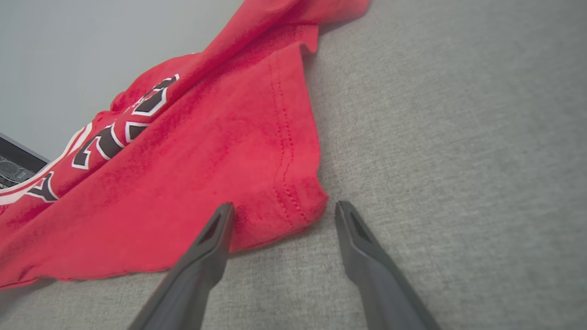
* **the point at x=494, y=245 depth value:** 76 millimetres
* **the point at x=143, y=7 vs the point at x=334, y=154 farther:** the point at x=143, y=7
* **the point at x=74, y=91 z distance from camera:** 637 millimetres
